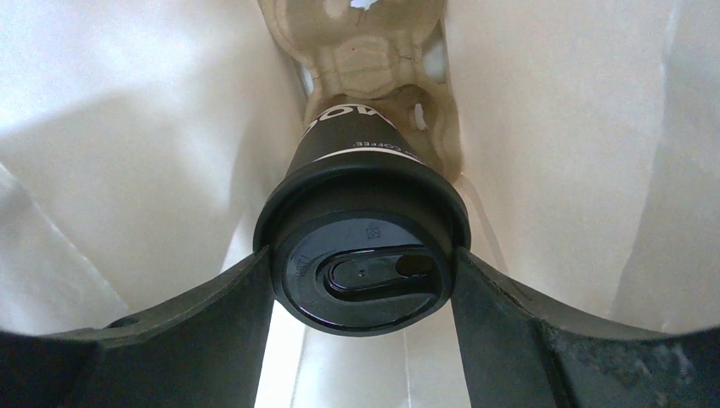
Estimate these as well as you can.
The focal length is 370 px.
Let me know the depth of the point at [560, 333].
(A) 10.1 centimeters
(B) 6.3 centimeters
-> (B) 6.3 centimeters
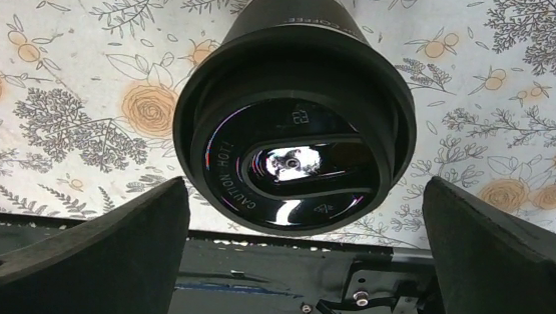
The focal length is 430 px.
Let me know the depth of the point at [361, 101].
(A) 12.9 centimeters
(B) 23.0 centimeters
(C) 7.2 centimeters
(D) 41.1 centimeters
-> (A) 12.9 centimeters
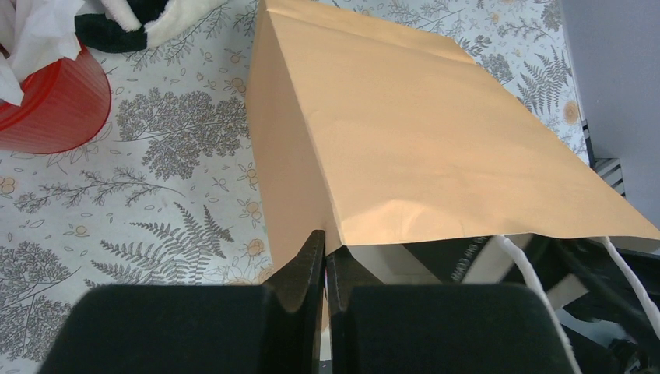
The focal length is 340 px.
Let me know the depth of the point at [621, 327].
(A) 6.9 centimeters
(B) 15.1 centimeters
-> (B) 15.1 centimeters
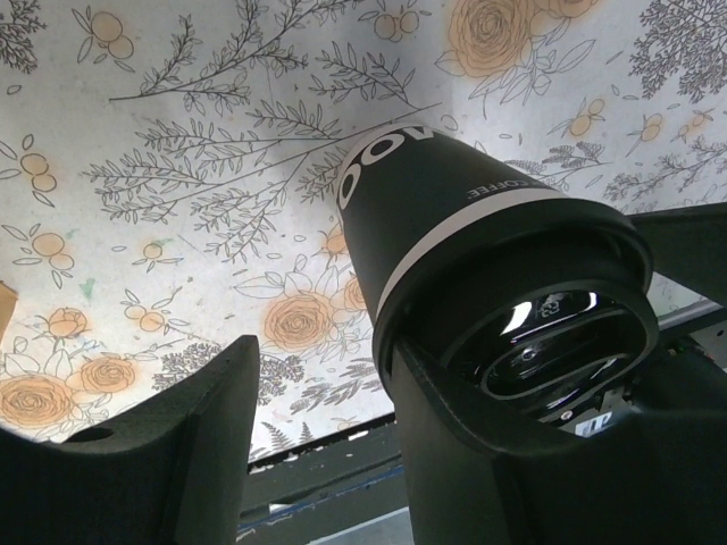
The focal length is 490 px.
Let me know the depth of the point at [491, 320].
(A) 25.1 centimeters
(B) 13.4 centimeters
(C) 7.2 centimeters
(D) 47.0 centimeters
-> (B) 13.4 centimeters
